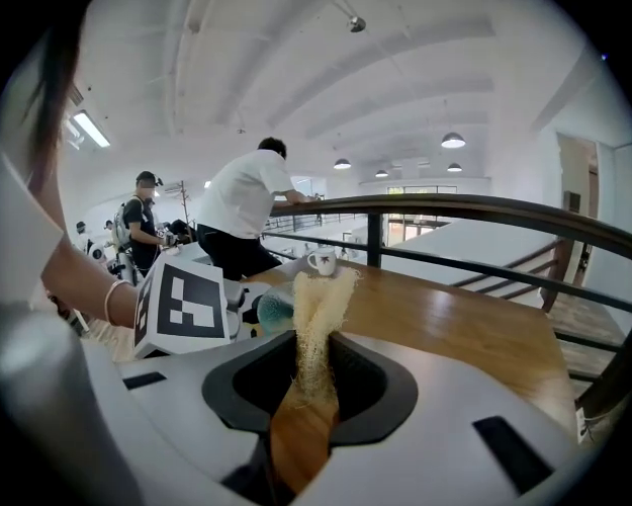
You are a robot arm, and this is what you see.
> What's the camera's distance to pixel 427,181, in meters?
4.29
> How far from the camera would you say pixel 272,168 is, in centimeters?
79
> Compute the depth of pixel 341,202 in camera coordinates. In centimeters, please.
69
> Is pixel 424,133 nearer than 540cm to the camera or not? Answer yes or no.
yes
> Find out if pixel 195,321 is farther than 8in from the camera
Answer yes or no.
no
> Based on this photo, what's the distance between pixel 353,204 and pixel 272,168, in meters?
0.51
